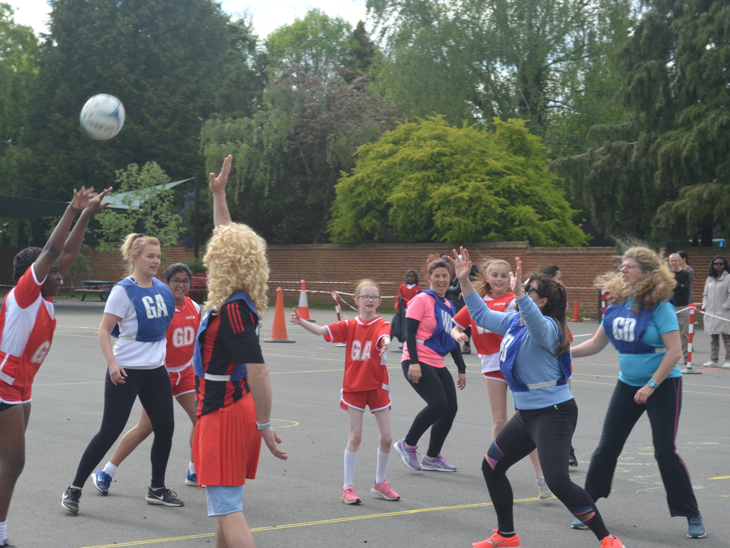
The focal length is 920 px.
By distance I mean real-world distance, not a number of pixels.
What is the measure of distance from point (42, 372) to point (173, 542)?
905 centimetres

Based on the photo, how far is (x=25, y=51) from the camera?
41.5 meters

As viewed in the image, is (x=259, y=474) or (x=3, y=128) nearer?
(x=259, y=474)

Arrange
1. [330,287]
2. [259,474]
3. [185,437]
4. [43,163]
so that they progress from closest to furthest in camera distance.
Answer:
[259,474] → [185,437] → [330,287] → [43,163]

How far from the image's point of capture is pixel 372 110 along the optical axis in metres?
36.8

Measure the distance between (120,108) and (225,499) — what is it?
23.3ft

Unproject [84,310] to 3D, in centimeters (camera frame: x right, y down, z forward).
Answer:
(-970, 127, 3148)

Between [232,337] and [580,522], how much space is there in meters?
2.72

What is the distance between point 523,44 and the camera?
36857mm

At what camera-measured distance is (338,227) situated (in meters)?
34.4

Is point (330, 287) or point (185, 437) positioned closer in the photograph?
point (185, 437)

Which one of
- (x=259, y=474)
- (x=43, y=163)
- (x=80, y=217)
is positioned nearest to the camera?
(x=80, y=217)

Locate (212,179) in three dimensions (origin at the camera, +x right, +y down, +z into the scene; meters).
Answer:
(-0.89, -0.55, 5.33)

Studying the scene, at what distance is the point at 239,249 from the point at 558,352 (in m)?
2.09

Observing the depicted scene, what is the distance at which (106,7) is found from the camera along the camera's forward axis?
44.5 metres

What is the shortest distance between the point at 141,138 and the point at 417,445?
37.7m

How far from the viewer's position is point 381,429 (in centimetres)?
664

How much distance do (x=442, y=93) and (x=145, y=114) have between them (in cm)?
1494

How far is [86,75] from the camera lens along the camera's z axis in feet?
144

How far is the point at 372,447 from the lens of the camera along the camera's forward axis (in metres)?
8.44

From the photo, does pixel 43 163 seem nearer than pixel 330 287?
No

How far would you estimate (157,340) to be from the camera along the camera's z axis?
634cm

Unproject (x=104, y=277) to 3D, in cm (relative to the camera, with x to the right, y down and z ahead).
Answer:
(-1195, 17, 4175)
